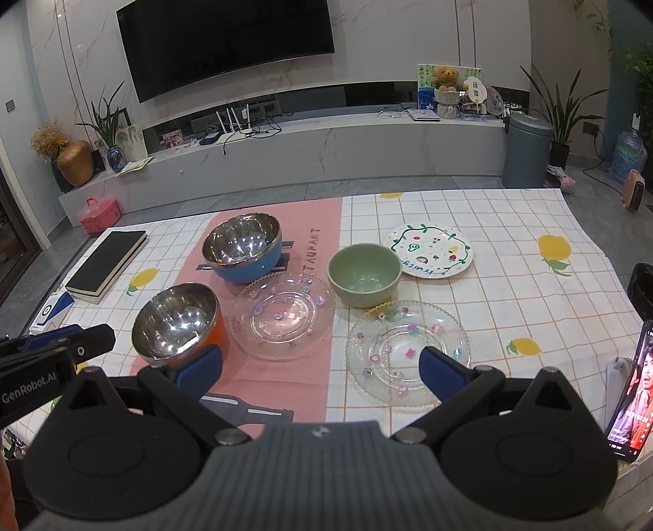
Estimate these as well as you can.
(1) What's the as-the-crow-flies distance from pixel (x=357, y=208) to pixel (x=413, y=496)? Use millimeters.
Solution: I'd say 593 millimeters.
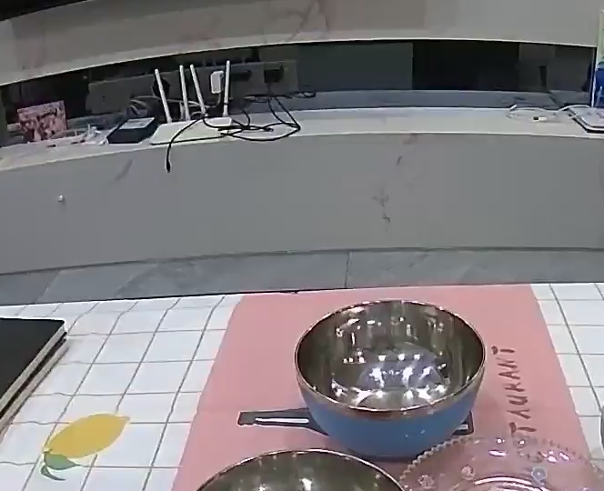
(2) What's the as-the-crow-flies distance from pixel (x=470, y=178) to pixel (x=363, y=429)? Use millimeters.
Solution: I'd say 1271 millimeters.
